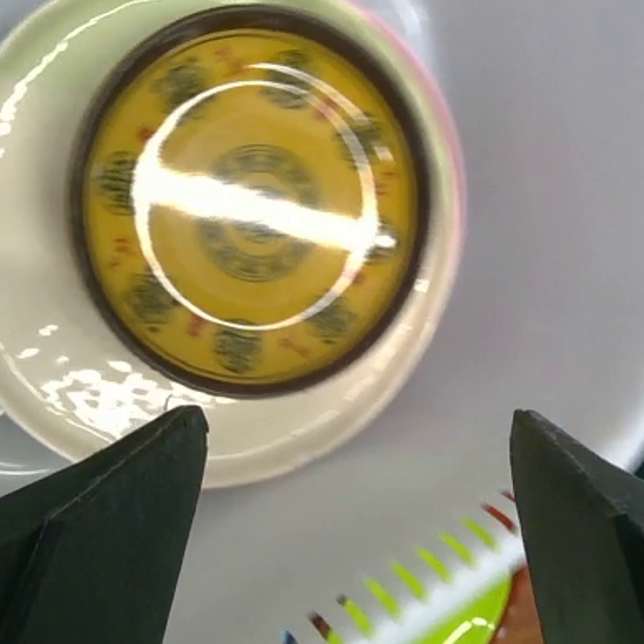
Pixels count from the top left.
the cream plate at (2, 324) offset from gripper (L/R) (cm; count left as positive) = 12.6
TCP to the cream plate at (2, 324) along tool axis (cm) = 6.4
